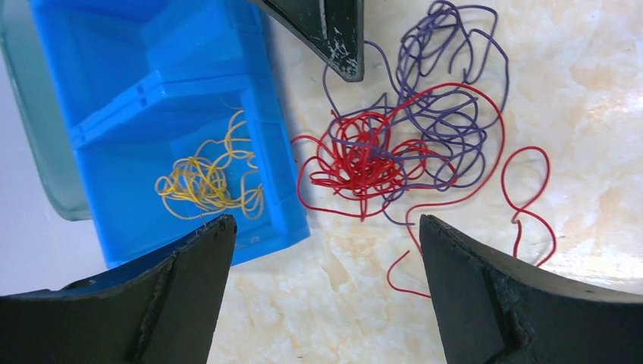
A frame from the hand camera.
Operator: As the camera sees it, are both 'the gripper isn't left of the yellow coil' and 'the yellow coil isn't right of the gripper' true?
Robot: yes
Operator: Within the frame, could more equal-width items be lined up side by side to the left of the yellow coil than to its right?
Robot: no
